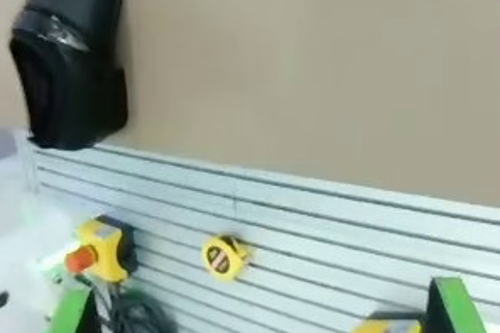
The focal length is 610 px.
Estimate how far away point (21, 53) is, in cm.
56.9
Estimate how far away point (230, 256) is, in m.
0.767
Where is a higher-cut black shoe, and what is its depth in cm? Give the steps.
Pixel: (63, 41)
Edge pixels: (19, 16), (119, 12)
Size in pixels = sqrt((119 - 19)^2 + (16 - 12)^2) = 100 px
Real size: about 9.8 cm
Distance = focal length * real size / size in pixels = 610 * 9.8 / 100 = 59.8 cm
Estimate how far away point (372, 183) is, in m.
0.473
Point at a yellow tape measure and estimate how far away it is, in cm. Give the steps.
Pixel: (225, 254)
Edge pixels: (207, 240), (238, 271)
Size in pixels = sqrt((238 - 207)^2 + (271 - 240)^2) = 44 px
Real size: about 5.8 cm
Distance = focal length * real size / size in pixels = 610 * 5.8 / 44 = 80.4 cm
